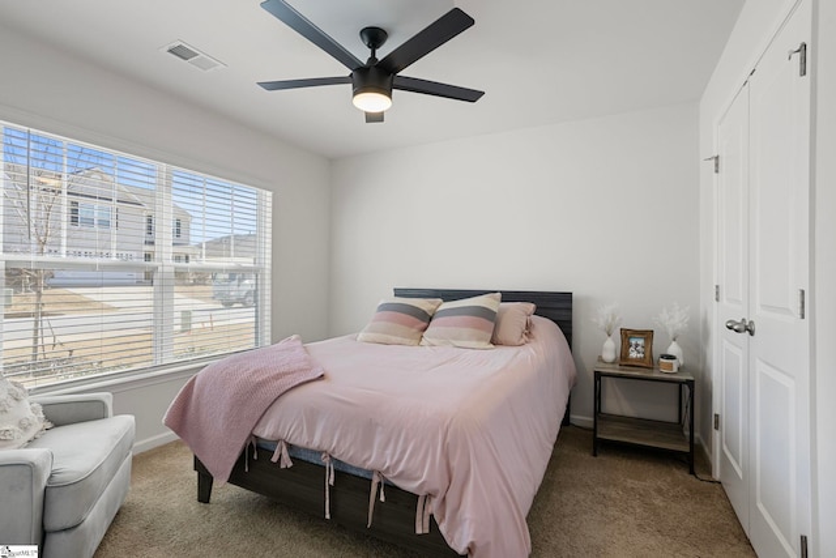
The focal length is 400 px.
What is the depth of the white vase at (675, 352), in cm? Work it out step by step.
Opposite edges: (671, 340), (683, 365)
Physical size ≈ 18.7 cm
Apparent size = √((683 − 671)² + (365 − 340)²) = 28 px
Distance from the camera = focal length × physical size ÷ apparent size = 400 × 18.7 ÷ 28 = 267.1 cm
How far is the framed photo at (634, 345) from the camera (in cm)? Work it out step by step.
Opposite edges: (636, 329), (636, 367)
Physical size ≈ 27.5 cm
Apparent size = 367 − 329 = 38 px
Distance from the camera = focal length × physical size ÷ apparent size = 400 × 27.5 ÷ 38 = 289.5 cm
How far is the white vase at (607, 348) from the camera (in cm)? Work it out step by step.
Opposite edges: (608, 336), (608, 363)
Physical size ≈ 19.9 cm
Apparent size = 363 − 336 = 27 px
Distance from the camera = focal length × physical size ÷ apparent size = 400 × 19.9 ÷ 27 = 294.8 cm
